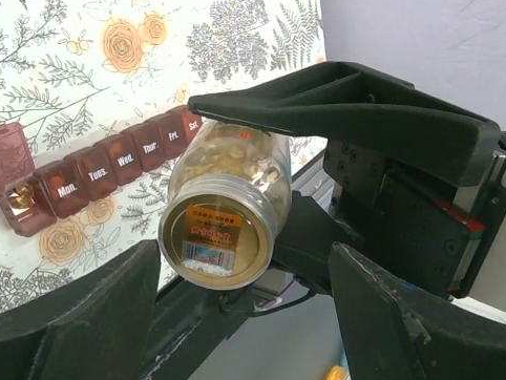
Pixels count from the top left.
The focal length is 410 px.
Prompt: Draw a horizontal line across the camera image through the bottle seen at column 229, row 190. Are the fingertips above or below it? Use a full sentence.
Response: In the camera image, the fingertips are below the bottle seen at column 229, row 190.

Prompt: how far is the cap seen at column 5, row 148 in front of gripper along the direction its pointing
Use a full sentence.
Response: The cap seen at column 5, row 148 lies ahead of the gripper tips, along the gripper axis, by 0.115m.

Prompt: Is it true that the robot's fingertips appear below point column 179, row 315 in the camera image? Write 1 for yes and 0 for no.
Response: 0.

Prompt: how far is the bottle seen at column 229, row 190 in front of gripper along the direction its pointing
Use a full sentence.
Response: The bottle seen at column 229, row 190 lies ahead of the gripper tips, along the gripper axis, by 0.006m.

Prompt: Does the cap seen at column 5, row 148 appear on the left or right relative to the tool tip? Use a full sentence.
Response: Horizontally, the cap seen at column 5, row 148 is offset from the gripper to the left.

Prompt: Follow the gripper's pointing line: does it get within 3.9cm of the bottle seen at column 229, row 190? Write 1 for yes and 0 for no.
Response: 1

